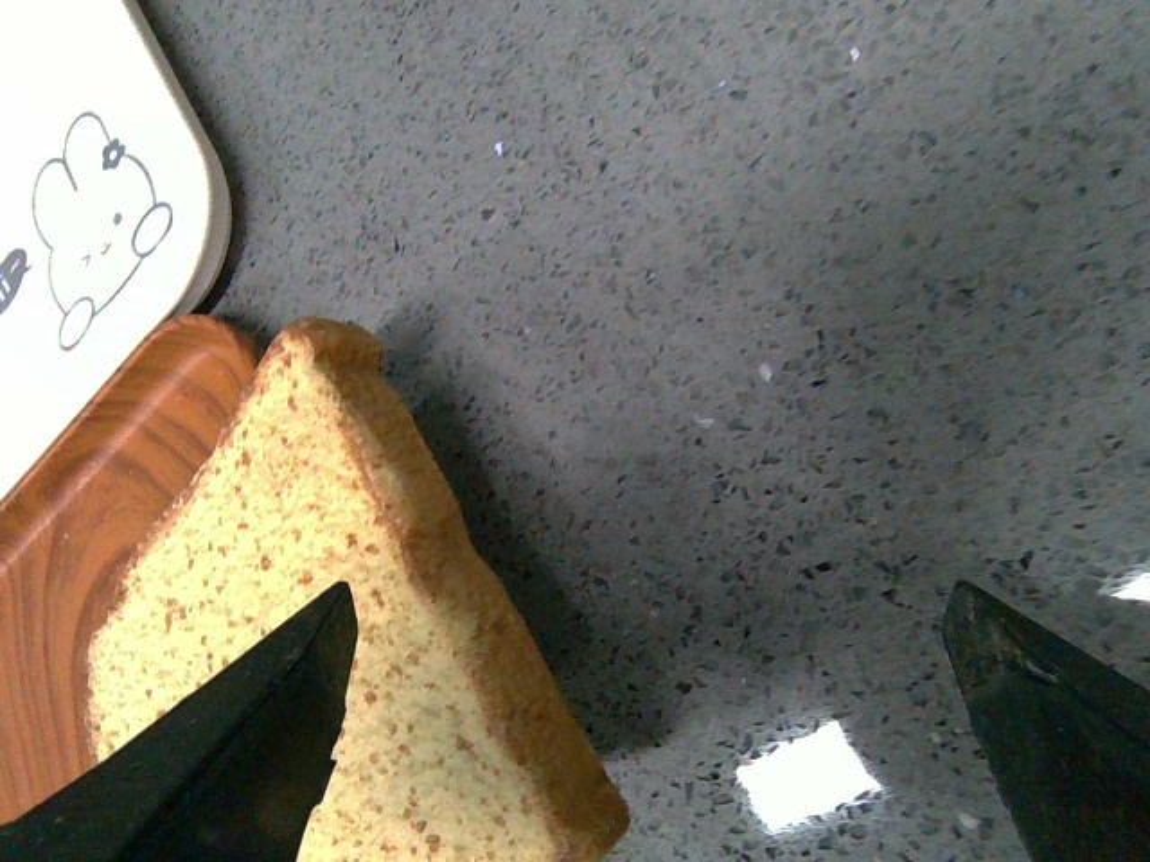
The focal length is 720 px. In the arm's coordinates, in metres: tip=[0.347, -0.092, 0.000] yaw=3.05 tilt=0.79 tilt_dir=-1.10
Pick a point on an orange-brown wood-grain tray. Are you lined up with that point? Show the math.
Orange-brown wood-grain tray: at (78, 516)
Going straight down, the gripper lands at: (726, 580)
Gap right in the picture ≈ -0.211 m
Gap up in the picture ≈ 0.010 m
Picture right, in the arm's axes = (cos(yaw), sin(yaw)) = (cos(3.05), sin(3.05)) = (-0.996, 0.091)
Picture up, in the arm's axes = (-sin(yaw), cos(yaw)) = (-0.091, -0.996)
Move = gap right * picture right + gap up * picture up = -0.211 * (-0.996, 0.091) + 0.010 * (-0.091, -0.996) = (0.209, -0.029) m
Goal = tip + move = (0.347, -0.092) + (0.209, -0.029) = (0.556, -0.121) m
Distance to move = sqrt(0.209^2 + (-0.029)^2) = 0.211 m
Lined up (within 0.02 m)? 0.211 >= 0.02, so no
